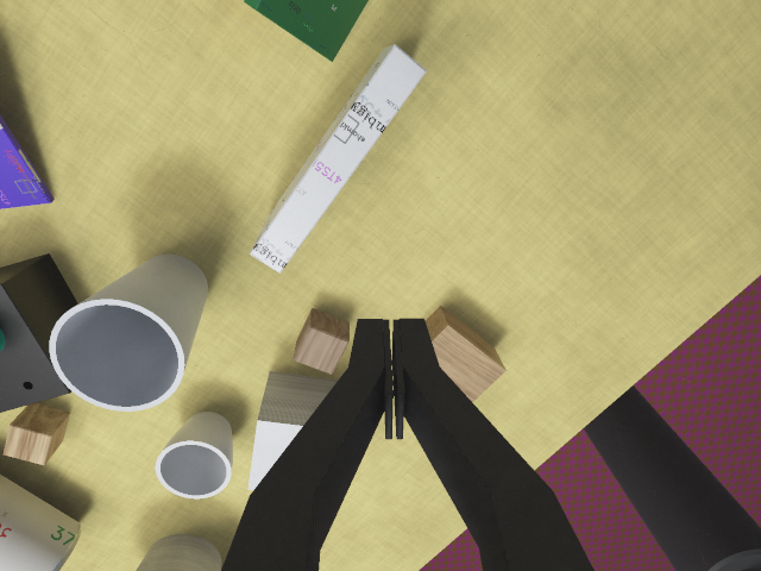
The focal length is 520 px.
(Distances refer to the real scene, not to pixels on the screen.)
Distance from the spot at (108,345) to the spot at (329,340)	13.0 centimetres
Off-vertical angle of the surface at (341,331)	1 degree
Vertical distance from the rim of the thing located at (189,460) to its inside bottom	4.0 centimetres
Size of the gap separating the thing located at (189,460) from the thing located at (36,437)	7.4 centimetres
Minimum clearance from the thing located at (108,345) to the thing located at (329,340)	6.4 centimetres
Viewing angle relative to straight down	23 degrees
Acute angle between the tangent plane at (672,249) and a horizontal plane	0 degrees
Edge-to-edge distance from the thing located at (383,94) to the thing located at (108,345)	5.1 centimetres
